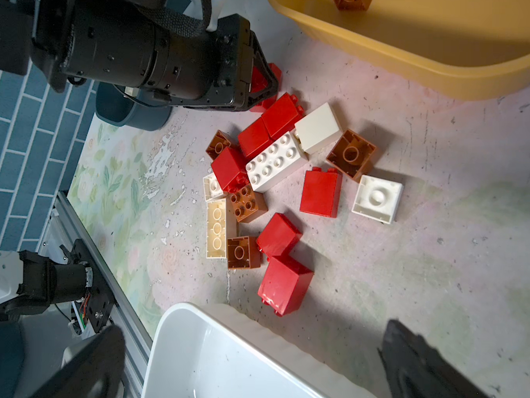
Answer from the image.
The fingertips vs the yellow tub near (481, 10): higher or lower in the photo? lower
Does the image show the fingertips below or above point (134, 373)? above
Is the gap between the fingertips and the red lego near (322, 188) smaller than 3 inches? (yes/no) no
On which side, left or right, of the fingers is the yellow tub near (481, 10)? right
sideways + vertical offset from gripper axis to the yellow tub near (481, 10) 184 millimeters right, 108 millimeters up
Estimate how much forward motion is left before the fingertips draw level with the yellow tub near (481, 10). 180 millimeters
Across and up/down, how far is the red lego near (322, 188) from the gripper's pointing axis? 71 millimeters right, 28 millimeters down
